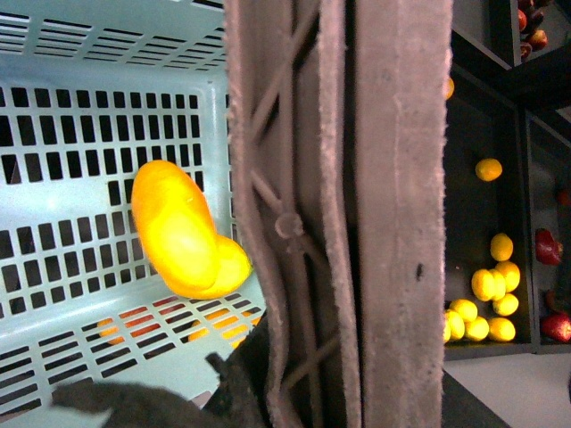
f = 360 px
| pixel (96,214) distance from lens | 29.6 cm. |
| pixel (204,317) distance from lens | 28.7 cm. |
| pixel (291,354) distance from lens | 7.8 cm. |
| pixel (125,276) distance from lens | 32.2 cm. |
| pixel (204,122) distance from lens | 33.9 cm. |
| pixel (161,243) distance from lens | 26.7 cm. |
